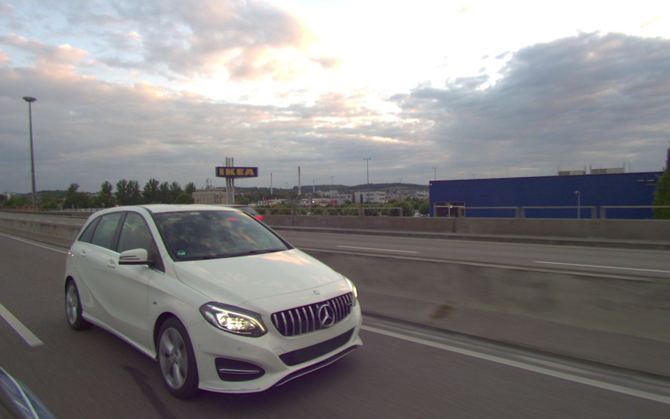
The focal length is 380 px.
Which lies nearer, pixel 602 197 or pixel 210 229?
pixel 210 229

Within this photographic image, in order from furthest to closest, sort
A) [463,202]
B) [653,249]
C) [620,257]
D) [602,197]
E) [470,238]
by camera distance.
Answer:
[463,202] > [602,197] > [470,238] > [653,249] > [620,257]

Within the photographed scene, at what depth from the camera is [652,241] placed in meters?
11.0

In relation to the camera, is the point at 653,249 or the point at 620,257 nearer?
the point at 620,257

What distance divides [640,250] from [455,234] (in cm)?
564

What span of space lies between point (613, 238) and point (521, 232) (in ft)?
8.46

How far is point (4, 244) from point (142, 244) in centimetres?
1714

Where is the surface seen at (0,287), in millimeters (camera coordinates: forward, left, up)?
(7616, 6784, -1530)

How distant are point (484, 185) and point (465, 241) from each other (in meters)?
39.2

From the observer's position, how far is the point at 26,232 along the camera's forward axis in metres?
23.4

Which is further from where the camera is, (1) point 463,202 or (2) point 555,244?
(1) point 463,202

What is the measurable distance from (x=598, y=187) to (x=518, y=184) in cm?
811

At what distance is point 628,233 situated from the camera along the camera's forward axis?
11.6 meters

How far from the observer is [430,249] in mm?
11746

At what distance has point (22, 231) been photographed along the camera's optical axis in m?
24.2

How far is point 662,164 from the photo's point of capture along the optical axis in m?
37.2

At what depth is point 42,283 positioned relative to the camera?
7.98m

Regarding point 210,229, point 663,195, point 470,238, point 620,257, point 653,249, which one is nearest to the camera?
point 210,229

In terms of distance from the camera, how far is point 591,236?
12160mm

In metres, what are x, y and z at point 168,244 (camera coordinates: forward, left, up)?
(5.04, 2.21, -0.45)

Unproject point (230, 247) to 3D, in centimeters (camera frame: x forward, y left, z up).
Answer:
(501, 138, -49)

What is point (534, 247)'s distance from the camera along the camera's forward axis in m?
11.6

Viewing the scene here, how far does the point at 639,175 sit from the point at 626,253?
39.9 m
